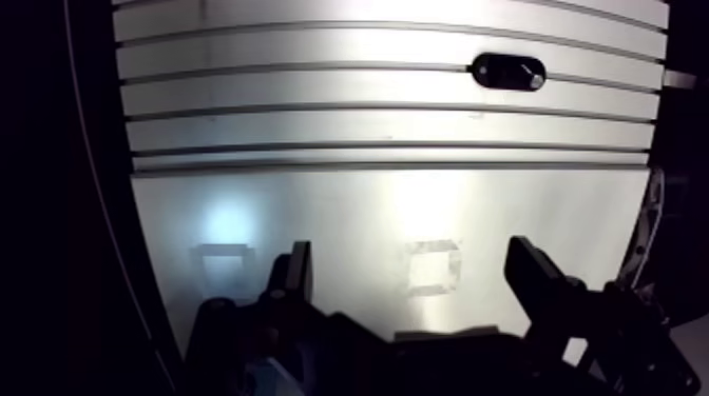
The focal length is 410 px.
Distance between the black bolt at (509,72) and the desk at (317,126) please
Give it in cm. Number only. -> 25.3
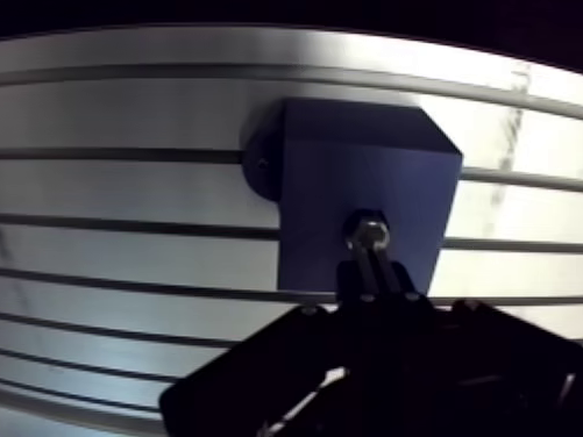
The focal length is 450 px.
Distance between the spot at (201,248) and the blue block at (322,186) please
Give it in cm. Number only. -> 12.7
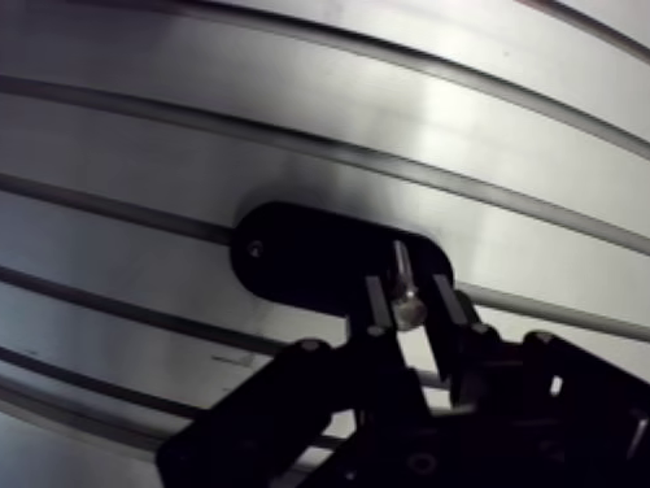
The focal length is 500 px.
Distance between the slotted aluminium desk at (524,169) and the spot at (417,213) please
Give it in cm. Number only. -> 5.8
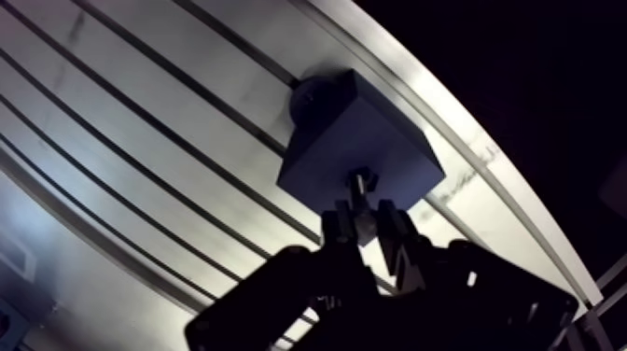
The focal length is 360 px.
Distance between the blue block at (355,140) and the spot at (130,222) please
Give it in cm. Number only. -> 26.4
